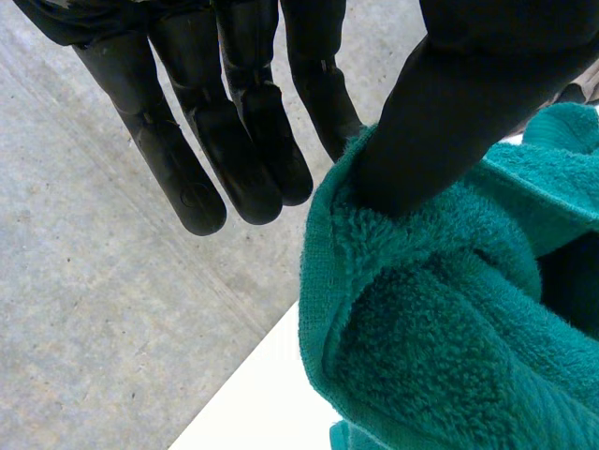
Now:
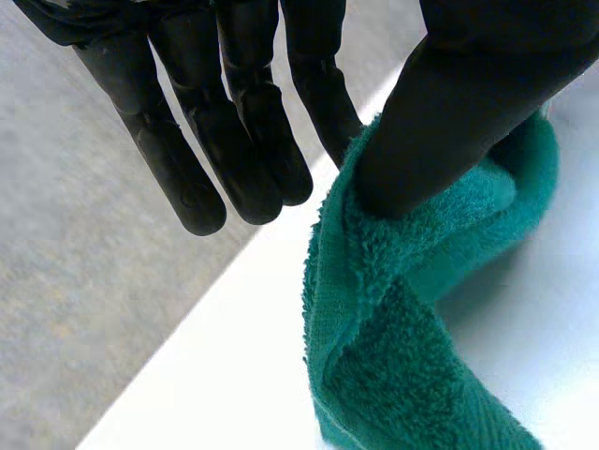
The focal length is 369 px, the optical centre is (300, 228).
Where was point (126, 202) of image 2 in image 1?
[137, 285]
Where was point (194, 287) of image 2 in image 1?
[204, 384]
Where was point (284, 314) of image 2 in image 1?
[302, 433]
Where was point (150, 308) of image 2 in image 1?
[151, 410]
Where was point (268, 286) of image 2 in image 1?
[285, 390]
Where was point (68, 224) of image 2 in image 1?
[71, 309]
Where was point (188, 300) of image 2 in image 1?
[196, 400]
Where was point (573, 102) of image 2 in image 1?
out of view
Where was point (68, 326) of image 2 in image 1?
[54, 431]
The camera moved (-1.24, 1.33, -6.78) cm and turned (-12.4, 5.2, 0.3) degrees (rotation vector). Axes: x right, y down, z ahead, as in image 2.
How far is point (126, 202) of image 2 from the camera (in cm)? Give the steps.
Match in image 1: (137, 285)
Lens distortion: small
Corrected for the turn = (137, 285) rotated by (12.4, -5.2, -0.3) degrees = (97, 206)
Shift in x = 97 - 126 = -29 px
Pixels from centre = 97 - 300 = -203 px
Depth = (focal length * move right - pixels from centre * move ahead) / shift = (369 * (-1.24) - (-203) * (-6.78)) / (-29) = (-457.56 - 1376.34) / (-29) = -1833.9 / (-29) = 63.2 cm
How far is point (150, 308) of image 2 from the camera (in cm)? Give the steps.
Match in image 1: (151, 410)
Lens distortion: small
Corrected for the turn = (151, 410) rotated by (12.4, -5.2, -0.3) degrees = (125, 325)
Shift in x = 125 - 150 = -25 px
Pixels from centre = 125 - 300 = -175 px
Depth = (focal length * move right - pixels from centre * move ahead) / shift = (369 * (-1.24) - (-175) * (-6.78)) / (-25) = (-457.56 - 1186.5) / (-25) = -1644.06 / (-25) = 65.8 cm
